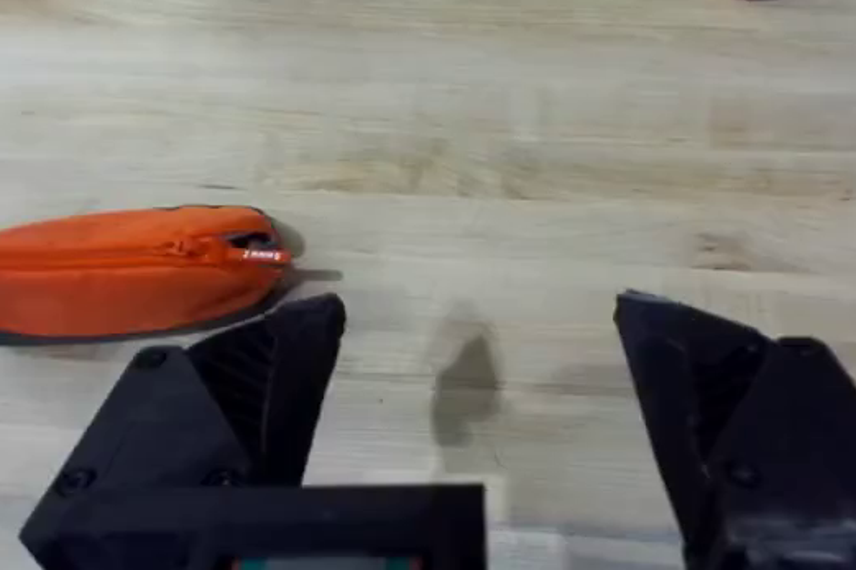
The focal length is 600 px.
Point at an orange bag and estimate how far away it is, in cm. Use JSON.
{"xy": [130, 273], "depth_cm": 35.0}
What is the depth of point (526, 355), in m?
0.409
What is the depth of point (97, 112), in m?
0.473
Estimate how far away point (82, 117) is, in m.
0.473
